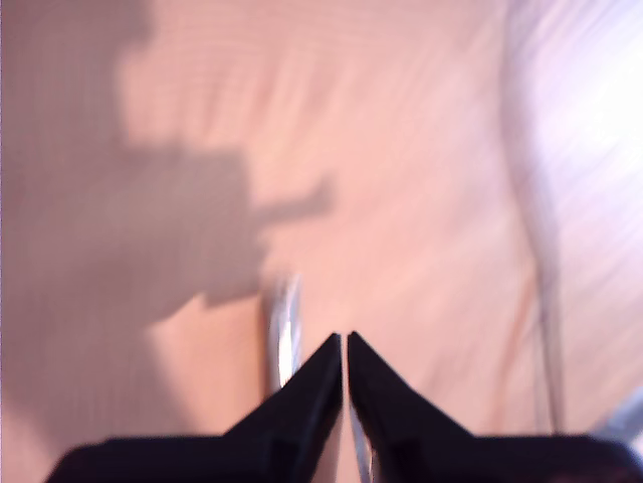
1. Which one's nearer, the point at [448, 203] or the point at [184, 59]? Answer in a sentence.
The nearer one is the point at [184, 59].
2. From the camera, how far is the point at [11, 155]? Answer in a sentence.
The depth is 22.4 cm.
3. At what distance from the camera does the point at [425, 359] appear? Answer in a sentence.
It's roughly 29.5 cm from the lens.
4. Let me know the depth of the point at [430, 60]. Tell me briefly.
Around 32.7 cm.
5. If you stretched a string from the point at [306, 85] straight to the point at [448, 203], how long would it be? Tell me briefly.
Approximately 12.5 cm.
6. i need the depth for the point at [281, 296]
Answer in a sentence.
Its depth is about 26.7 cm.
7. What depth would a depth sensor at the camera report for the point at [306, 85]? Tell me briefly.
Roughly 28.9 cm from the viewpoint.
